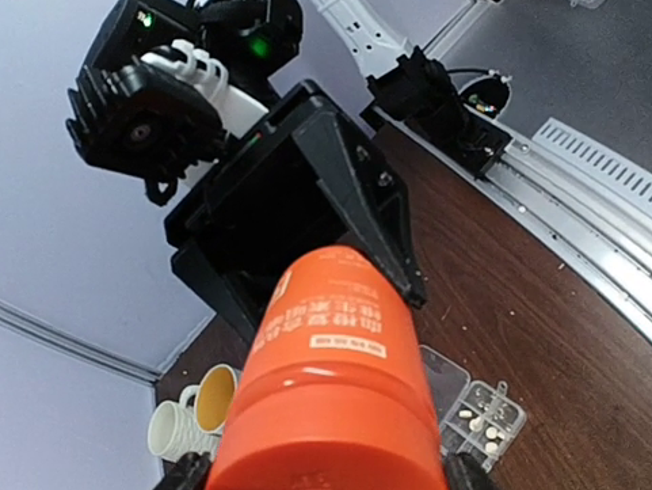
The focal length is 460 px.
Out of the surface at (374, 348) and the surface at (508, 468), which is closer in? surface at (374, 348)
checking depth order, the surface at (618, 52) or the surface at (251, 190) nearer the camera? surface at (251, 190)
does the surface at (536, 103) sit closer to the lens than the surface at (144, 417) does yes
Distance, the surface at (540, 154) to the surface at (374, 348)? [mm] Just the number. 469
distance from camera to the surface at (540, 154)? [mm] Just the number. 486
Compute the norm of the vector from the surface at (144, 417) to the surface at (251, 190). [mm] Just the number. 826
